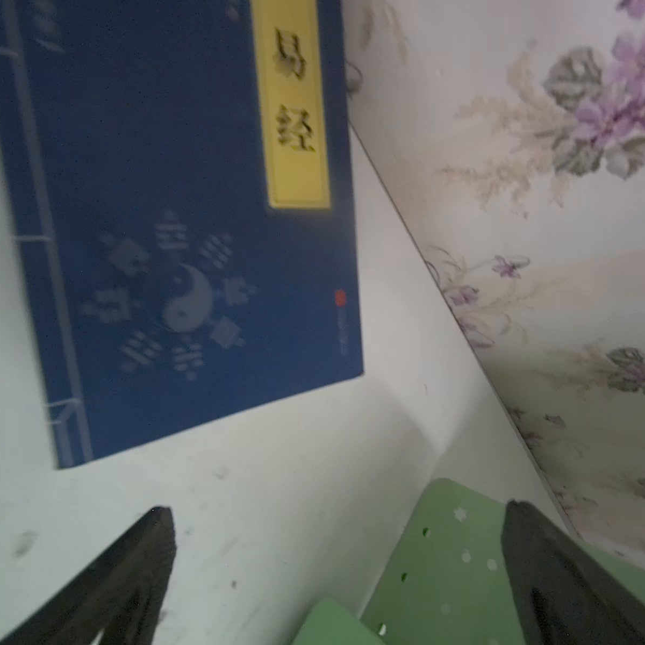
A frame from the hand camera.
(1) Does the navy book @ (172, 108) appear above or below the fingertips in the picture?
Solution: Above.
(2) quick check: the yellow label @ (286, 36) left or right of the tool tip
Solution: Left.
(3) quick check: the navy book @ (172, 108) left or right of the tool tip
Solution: Left.
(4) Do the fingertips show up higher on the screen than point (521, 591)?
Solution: Yes.
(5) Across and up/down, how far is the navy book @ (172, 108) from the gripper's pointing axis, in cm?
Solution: Left 6.3 cm / up 9.2 cm.
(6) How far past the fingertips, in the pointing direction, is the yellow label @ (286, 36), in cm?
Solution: 12.8 cm.
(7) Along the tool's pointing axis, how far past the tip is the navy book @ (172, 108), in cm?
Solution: 8.9 cm.
